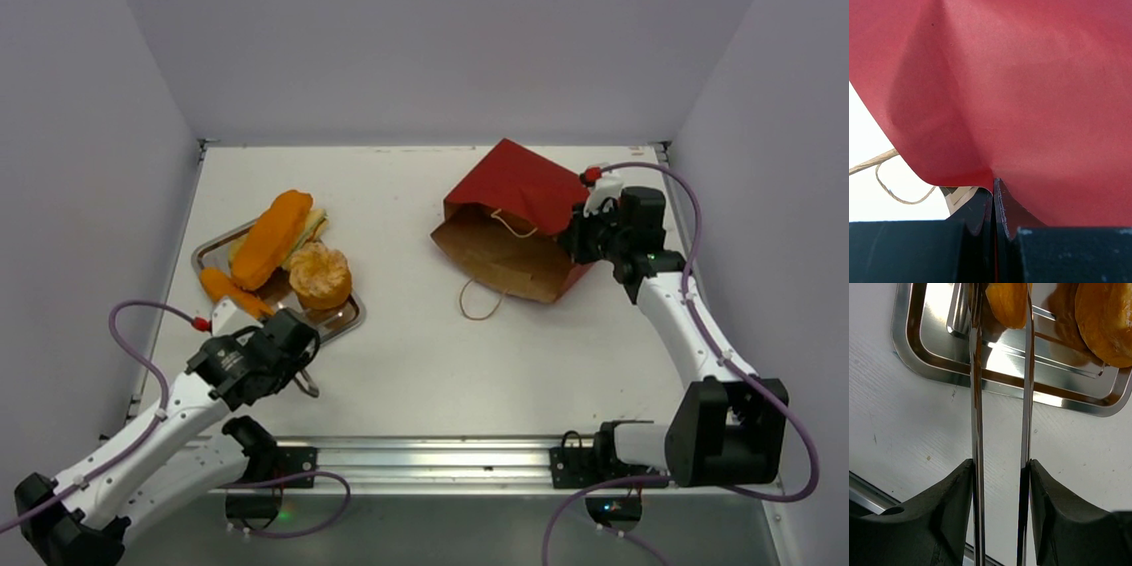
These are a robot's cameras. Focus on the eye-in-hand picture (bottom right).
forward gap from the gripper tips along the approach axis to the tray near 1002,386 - 98 mm
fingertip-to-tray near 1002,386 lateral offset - left 6 mm
